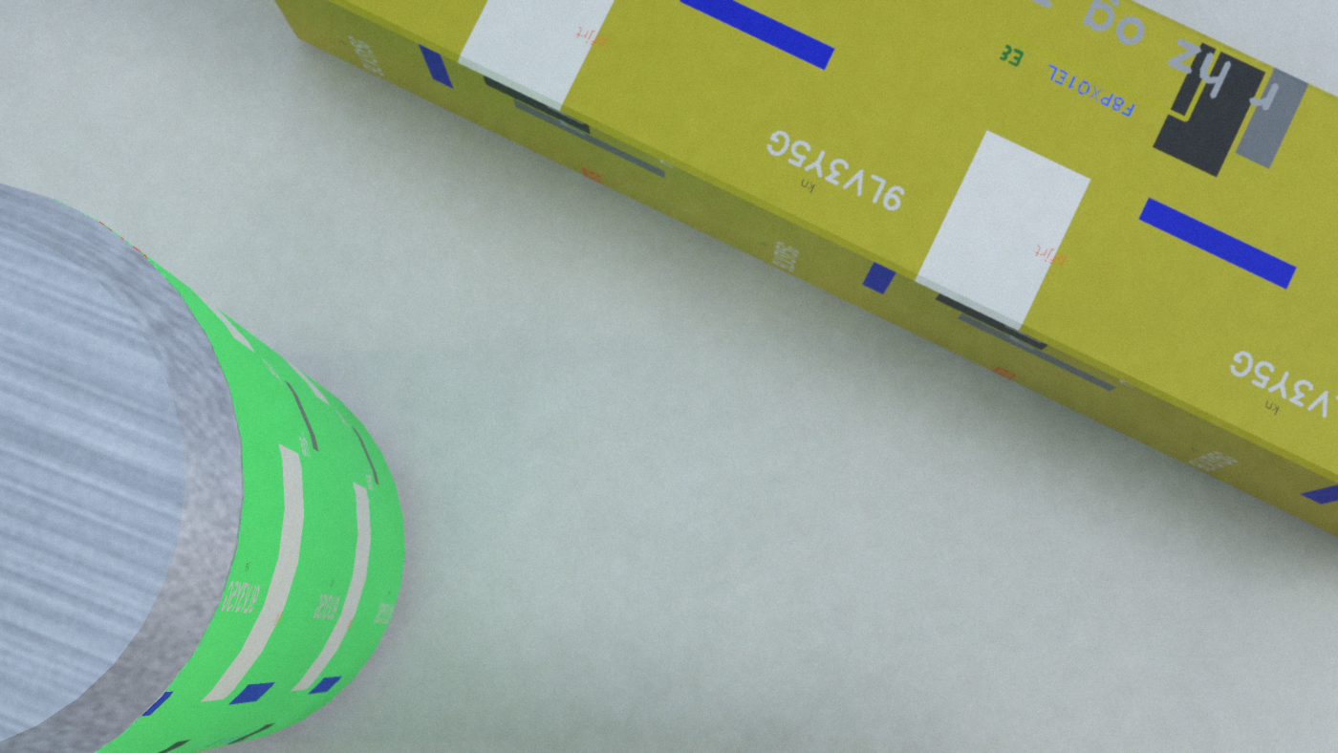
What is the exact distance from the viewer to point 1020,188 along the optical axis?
0.981 feet

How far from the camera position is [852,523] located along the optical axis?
333 millimetres

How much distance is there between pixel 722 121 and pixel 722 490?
5.8 centimetres

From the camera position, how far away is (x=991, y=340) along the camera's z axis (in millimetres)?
313

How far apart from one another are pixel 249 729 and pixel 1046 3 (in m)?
0.131

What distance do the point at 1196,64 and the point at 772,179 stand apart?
5.5 cm

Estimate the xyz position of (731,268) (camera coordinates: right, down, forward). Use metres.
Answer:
(0.009, -0.015, 0.337)

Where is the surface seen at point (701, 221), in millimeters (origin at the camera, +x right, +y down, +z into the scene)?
(4, -21, 329)

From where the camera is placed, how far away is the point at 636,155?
0.305 metres

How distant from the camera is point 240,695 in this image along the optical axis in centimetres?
24.3

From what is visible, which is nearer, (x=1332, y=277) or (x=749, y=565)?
(x=1332, y=277)

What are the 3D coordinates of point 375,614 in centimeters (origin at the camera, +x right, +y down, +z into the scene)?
(-3.7, 3.0, 30.8)

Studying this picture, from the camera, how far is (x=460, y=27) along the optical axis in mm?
301

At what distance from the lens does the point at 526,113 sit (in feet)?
1.027

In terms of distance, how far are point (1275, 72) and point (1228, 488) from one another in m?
0.063

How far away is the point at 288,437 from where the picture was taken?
23.4 cm

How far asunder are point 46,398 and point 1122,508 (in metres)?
0.176

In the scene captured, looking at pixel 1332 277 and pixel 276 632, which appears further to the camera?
pixel 1332 277

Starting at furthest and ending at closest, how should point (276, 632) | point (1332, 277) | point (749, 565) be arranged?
point (749, 565) → point (1332, 277) → point (276, 632)

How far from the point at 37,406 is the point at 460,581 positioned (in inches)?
5.38

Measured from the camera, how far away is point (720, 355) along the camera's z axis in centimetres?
33.6

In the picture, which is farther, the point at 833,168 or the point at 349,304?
the point at 349,304

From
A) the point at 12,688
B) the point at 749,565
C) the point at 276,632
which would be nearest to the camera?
the point at 12,688
